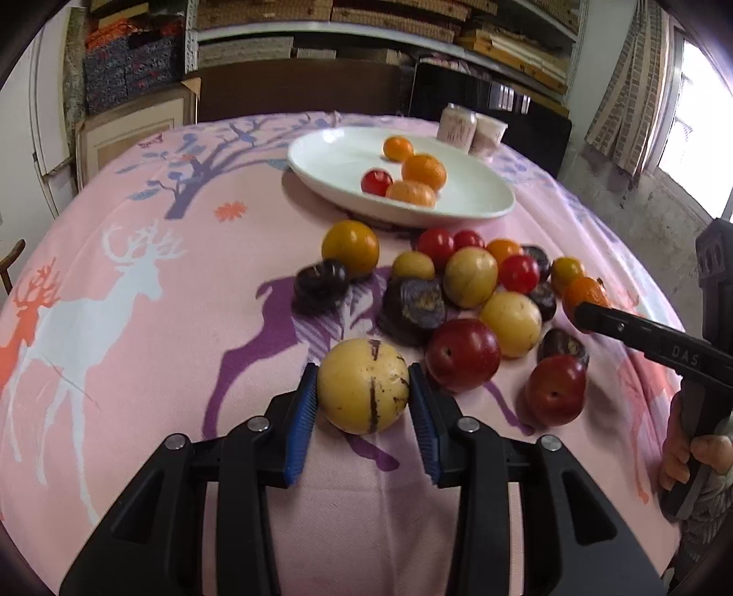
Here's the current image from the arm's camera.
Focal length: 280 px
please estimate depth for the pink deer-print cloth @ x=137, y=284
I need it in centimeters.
Approximately 15.8 cm.
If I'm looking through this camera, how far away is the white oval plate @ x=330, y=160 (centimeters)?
Approximately 30.9 cm.
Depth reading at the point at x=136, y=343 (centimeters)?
Approximately 13.0 cm.
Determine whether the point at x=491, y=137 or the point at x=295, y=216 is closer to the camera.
The point at x=295, y=216.
